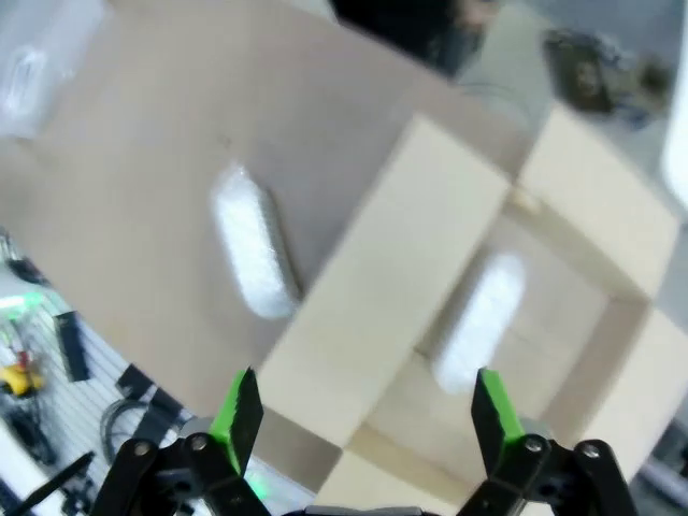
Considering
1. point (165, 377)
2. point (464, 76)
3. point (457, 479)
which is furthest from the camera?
point (464, 76)

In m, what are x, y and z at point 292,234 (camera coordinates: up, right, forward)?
(0.042, -0.068, 0.511)

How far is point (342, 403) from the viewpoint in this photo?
39.6 centimetres

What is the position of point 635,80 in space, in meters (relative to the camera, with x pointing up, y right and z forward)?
(0.787, 1.233, 1.175)

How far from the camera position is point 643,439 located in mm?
372

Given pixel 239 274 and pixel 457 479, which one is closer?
pixel 239 274

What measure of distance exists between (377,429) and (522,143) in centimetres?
44.9

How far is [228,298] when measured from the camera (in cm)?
51.6

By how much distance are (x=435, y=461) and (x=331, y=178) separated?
42.3 cm

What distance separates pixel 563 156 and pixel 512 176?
10.9 centimetres

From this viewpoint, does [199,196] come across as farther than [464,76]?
No

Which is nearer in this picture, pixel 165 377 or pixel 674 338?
pixel 674 338

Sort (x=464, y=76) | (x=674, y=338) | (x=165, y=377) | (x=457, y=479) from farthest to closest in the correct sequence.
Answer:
(x=464, y=76) > (x=165, y=377) > (x=457, y=479) > (x=674, y=338)

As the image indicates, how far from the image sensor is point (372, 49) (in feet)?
1.638

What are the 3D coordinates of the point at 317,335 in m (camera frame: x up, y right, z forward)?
(-0.070, -0.027, 0.387)

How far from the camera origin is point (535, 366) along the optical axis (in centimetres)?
49.5

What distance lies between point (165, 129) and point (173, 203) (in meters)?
0.117

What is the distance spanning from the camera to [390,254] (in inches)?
15.14

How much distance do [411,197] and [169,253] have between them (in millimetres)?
350

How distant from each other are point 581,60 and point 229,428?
6.338ft

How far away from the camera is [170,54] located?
514 mm

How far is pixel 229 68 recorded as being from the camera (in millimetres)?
510

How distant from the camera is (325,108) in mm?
505
